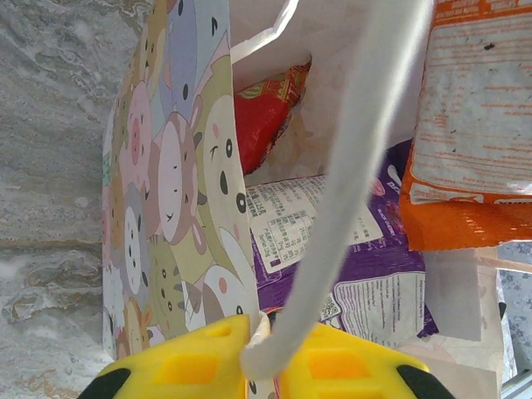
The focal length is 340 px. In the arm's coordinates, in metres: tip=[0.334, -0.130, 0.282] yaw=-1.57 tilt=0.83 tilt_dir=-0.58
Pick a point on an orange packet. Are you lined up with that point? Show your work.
Orange packet: pixel (466, 186)
Going straight down, the gripper lands at: (189, 313)
Error right in the picture ≈ 0.089 m
Error up in the picture ≈ 0.050 m
Picture right, in the arm's axes = (cos(yaw), sin(yaw)) = (cos(-1.57), sin(-1.57)) = (0.001, -1.000)
Picture up, in the arm's axes = (-sin(yaw), cos(yaw)) = (1.000, 0.001)
Move = error right × picture right + error up × picture up = 0.089 × (0.001, -1.000) + 0.050 × (1.000, 0.001) = (0.050, -0.089) m
Target = tip + move = (0.334, -0.130) + (0.050, -0.089) = (0.384, -0.219) m
Distance to move = √(0.050² + (-0.089)²) = 0.102 m
Lined up (within 0.02 m)? 0.102 ≥ 0.02, so no
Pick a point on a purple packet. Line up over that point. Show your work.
Purple packet: pixel (375, 303)
Going straight down, the gripper lands at: (189, 313)
Error right in the picture ≈ 0.092 m
Error up in the picture ≈ 0.002 m
Picture right, in the arm's axes = (cos(yaw), sin(yaw)) = (cos(-1.57), sin(-1.57)) = (0.001, -1.000)
Picture up, in the arm's axes = (-sin(yaw), cos(yaw)) = (1.000, 0.001)
Move = error right × picture right + error up × picture up = 0.092 × (0.001, -1.000) + 0.002 × (1.000, 0.001) = (0.002, -0.092) m
Target = tip + move = (0.334, -0.130) + (0.002, -0.092) = (0.336, -0.222) m
Distance to move = √(0.002² + (-0.092)²) = 0.092 m
Lined up before the move (within 0.02 m)? 0.092 ≥ 0.02, so no
